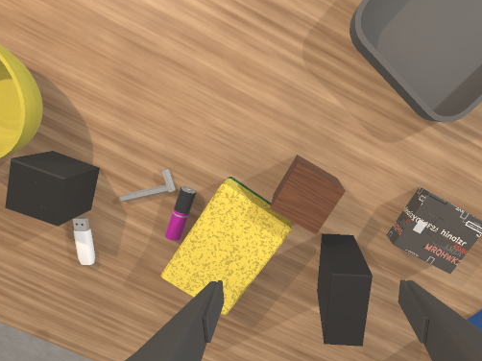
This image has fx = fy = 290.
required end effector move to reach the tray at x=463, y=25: 12.2 cm to the right, 13.2 cm up and 14.9 cm forward.
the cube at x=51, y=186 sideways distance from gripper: 19.5 cm to the left.
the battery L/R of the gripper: Left.
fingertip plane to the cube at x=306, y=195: 11.0 cm.
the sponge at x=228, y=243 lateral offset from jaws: 6.2 cm to the left.
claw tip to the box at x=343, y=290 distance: 10.3 cm.
